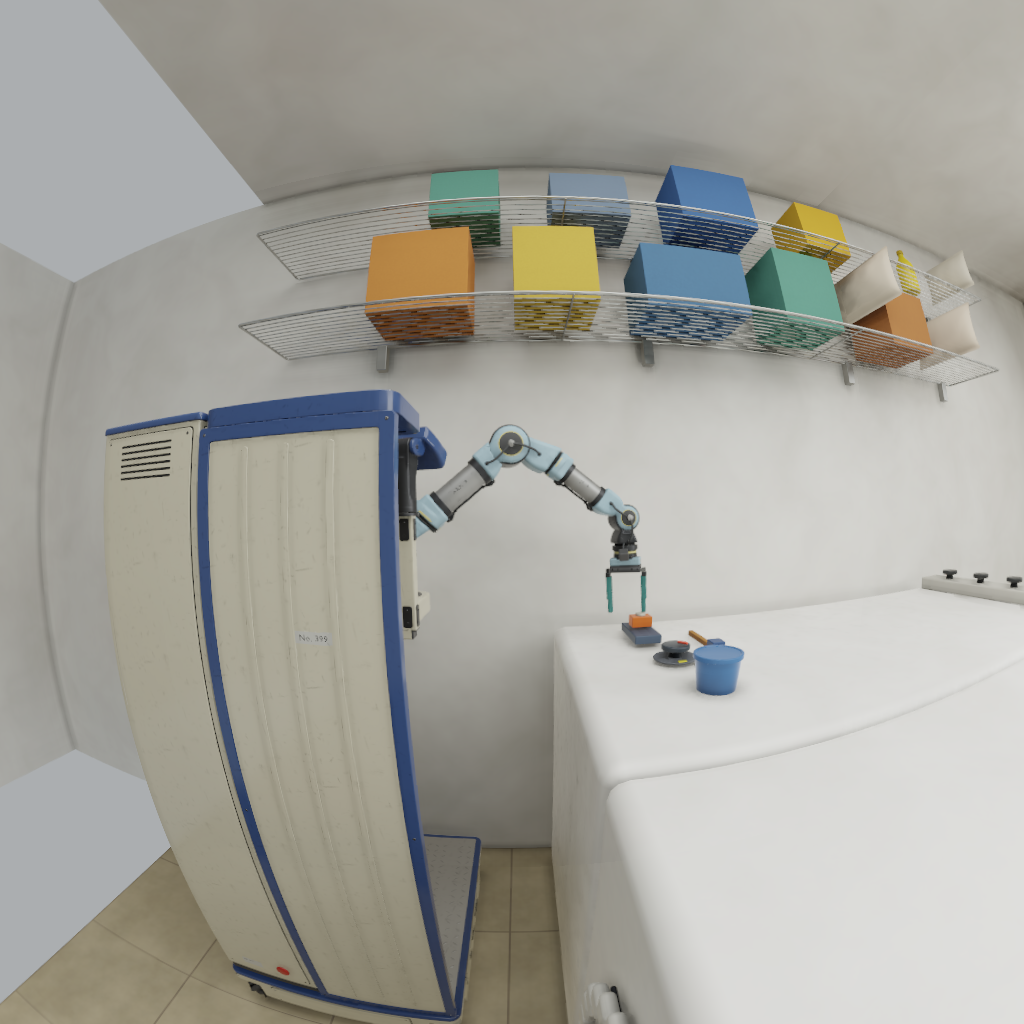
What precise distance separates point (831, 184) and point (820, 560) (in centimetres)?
163.5

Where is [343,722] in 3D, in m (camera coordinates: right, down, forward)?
(-0.237, 0.297, 0.559)

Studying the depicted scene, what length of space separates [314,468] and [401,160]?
155.9cm

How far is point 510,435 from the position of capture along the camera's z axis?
3.595 feet

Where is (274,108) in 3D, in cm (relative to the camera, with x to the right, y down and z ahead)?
(-81.5, -138.4, 95.1)

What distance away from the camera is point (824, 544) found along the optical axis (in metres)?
1.42

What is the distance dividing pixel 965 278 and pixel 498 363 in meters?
2.15

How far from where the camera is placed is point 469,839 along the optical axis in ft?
4.23

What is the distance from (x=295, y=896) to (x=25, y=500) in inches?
94.63

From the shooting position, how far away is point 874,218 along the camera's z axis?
136.0 centimetres

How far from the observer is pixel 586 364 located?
1.45m

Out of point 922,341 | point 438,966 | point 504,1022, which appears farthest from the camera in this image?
point 922,341

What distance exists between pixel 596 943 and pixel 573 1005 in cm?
45.9

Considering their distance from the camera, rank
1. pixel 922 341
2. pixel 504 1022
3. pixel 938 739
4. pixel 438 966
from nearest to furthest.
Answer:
pixel 938 739
pixel 438 966
pixel 504 1022
pixel 922 341

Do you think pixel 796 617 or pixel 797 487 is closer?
pixel 796 617

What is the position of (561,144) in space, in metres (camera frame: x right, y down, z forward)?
(0.189, -1.400, 1.316)

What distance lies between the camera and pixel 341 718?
0.56 meters

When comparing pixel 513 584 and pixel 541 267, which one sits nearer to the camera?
pixel 541 267

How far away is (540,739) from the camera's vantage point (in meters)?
1.43

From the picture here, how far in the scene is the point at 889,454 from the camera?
56.08 inches

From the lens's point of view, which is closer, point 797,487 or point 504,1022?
point 504,1022

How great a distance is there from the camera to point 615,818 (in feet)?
1.43

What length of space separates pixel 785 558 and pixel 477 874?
150.8 cm
